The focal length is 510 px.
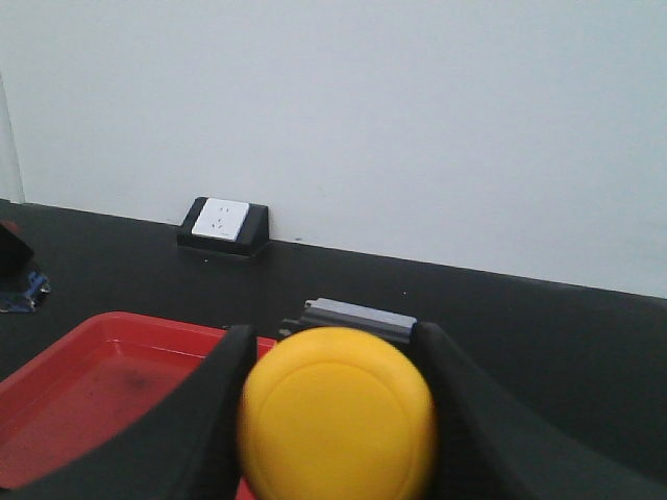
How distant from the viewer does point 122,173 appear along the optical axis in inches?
40.81

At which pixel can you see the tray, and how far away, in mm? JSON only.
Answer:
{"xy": [95, 328], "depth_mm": 645}

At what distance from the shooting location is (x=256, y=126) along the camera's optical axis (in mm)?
920

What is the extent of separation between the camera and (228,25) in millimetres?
866

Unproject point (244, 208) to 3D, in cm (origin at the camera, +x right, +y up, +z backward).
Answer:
(-16.3, 4.6, -95.9)

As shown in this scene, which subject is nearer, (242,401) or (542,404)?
(242,401)

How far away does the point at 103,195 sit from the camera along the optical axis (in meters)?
1.068

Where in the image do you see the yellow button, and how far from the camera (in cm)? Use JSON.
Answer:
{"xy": [337, 423], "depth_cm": 9.4}

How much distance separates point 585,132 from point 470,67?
0.652 feet

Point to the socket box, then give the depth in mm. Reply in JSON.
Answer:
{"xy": [221, 219], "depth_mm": 947}

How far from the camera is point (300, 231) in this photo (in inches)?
38.43

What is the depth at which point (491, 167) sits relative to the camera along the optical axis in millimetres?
839

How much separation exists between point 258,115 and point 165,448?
0.879 meters

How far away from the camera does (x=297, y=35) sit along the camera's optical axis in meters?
0.842

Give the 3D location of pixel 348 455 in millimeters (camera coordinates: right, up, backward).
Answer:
(3, -39, -92)

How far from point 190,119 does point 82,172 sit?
0.936 feet

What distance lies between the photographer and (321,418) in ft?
0.311

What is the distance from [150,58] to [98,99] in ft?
0.479

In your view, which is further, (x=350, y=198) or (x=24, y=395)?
(x=350, y=198)

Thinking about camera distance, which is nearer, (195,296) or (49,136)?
(195,296)
